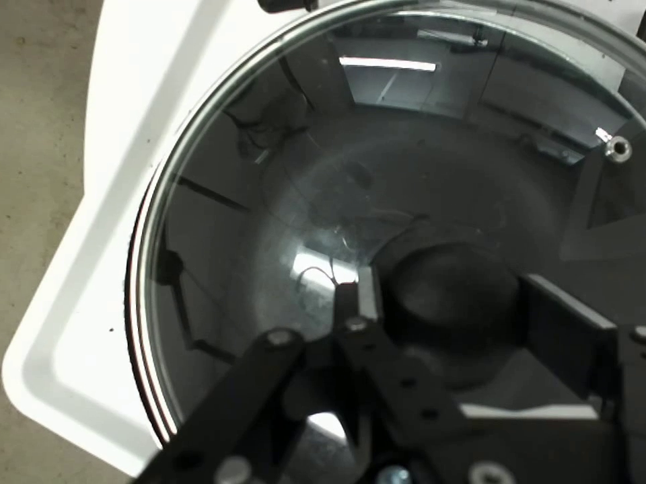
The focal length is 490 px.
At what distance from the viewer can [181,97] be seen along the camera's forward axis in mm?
326

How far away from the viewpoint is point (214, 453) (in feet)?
0.286

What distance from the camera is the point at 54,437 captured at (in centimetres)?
114.0

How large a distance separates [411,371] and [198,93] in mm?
277

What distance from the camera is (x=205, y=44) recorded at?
1.057 feet

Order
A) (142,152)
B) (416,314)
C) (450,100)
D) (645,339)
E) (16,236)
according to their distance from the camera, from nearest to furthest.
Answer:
(645,339)
(416,314)
(450,100)
(142,152)
(16,236)

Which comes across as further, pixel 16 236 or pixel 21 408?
pixel 16 236

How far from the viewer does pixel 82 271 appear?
327 millimetres

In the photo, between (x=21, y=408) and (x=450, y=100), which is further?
(x=21, y=408)

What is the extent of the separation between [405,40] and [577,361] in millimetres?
148

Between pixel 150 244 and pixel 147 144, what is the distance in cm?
12.4

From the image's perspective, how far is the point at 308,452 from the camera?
0.179 metres

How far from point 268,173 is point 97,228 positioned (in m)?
0.158

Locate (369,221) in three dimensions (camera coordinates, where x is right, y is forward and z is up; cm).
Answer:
(2.0, 20.5, 0.9)

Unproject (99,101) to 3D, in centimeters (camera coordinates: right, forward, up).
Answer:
(-14.9, 34.2, 9.5)

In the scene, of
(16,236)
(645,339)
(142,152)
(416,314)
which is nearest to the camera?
(645,339)

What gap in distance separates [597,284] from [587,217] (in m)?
0.027

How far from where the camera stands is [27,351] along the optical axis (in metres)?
0.323

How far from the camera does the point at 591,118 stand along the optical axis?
0.633 ft

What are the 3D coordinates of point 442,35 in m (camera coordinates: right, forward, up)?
(0.050, 0.202, 0.086)

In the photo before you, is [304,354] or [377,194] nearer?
[304,354]

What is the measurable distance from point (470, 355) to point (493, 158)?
0.307ft

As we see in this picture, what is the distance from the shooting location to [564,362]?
0.129 m
